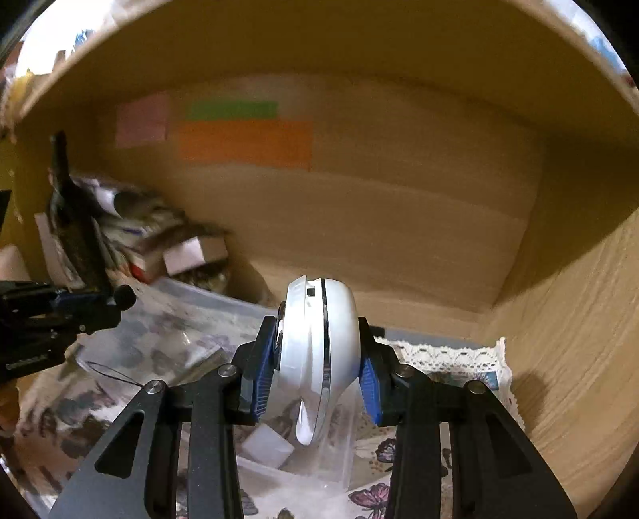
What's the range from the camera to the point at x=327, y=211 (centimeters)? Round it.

The point at x=327, y=211 sits about 32 centimeters away.

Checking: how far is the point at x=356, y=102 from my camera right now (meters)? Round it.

It's 0.24 meters away.

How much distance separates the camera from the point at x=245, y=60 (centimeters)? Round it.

It's roughly 20 centimeters from the lens.

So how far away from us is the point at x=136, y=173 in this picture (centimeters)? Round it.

I'd say 34 centimeters.

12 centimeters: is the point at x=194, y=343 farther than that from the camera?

Yep.

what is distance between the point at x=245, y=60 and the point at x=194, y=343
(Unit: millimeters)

Looks like 356 millimeters.

